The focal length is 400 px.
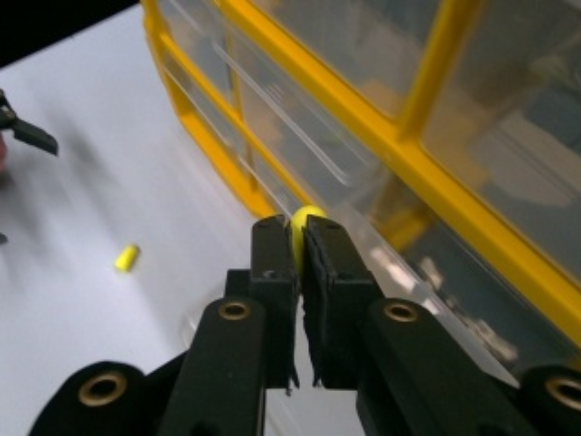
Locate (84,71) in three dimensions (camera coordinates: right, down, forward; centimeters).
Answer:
(-25.8, -18.4, 47.2)

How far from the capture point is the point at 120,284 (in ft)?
1.129

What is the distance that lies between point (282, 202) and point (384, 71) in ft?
0.474

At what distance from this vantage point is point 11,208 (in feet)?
1.251

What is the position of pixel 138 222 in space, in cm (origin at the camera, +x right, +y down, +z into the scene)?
(-14.8, 0.4, 37.4)

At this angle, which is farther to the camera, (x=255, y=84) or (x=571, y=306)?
(x=255, y=84)

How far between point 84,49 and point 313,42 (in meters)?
0.455

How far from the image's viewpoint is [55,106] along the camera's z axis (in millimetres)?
445

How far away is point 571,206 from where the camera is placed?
0.111 m

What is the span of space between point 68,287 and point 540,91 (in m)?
0.370

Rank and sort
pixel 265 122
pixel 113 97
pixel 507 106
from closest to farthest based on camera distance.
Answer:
pixel 507 106 → pixel 265 122 → pixel 113 97

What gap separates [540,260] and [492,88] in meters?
0.056

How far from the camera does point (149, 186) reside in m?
0.393

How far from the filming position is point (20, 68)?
1.565 feet

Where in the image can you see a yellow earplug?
(304, 218)

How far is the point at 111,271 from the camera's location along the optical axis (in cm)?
35.0

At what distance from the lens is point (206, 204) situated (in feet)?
1.256

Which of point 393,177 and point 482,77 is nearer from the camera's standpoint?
point 482,77
